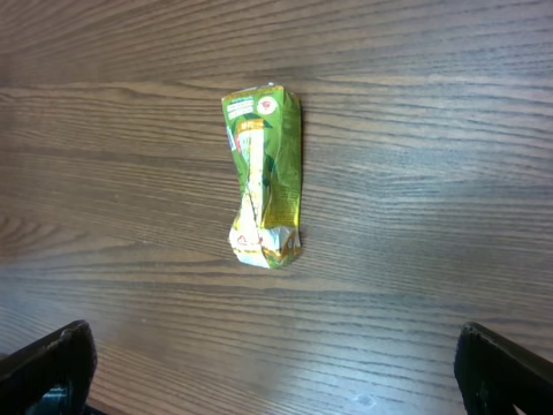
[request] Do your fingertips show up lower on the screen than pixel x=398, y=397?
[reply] No.
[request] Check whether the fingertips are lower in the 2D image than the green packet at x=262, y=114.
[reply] Yes.
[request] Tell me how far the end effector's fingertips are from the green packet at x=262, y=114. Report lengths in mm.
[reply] Roughly 209 mm.
